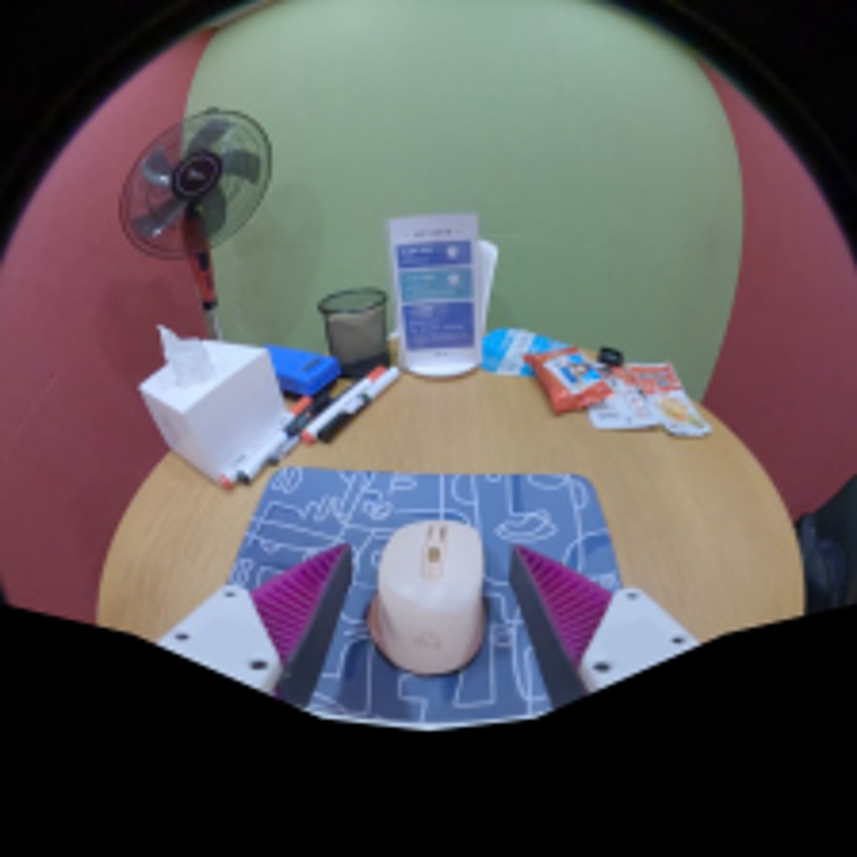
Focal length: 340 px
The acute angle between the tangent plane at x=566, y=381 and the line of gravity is 79°.
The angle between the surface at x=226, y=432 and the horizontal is 87°.
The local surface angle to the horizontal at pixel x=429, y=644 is 47°.
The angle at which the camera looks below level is 41°.
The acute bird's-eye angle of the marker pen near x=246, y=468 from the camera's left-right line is 58°.
